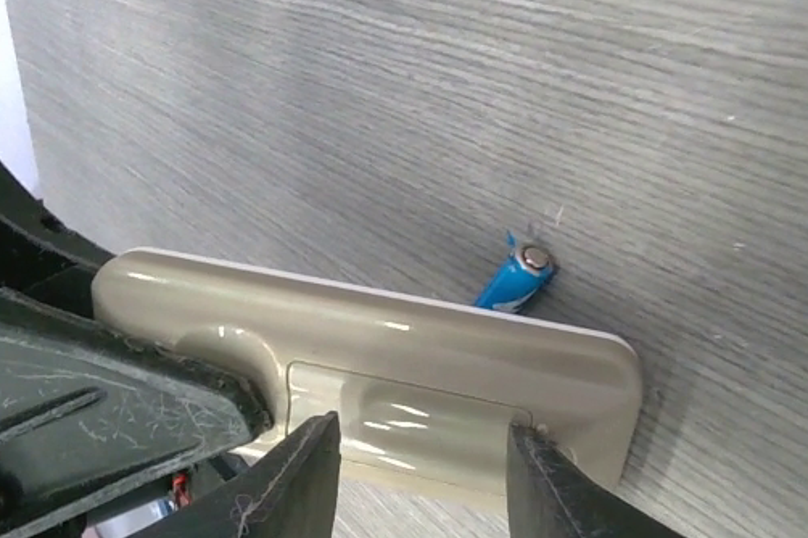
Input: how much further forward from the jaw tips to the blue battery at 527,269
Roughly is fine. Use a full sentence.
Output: To be level with the blue battery at 527,269, the gripper must still advance 4 cm.
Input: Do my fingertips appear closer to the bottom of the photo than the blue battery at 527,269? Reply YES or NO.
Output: YES.
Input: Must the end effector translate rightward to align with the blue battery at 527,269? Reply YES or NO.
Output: YES
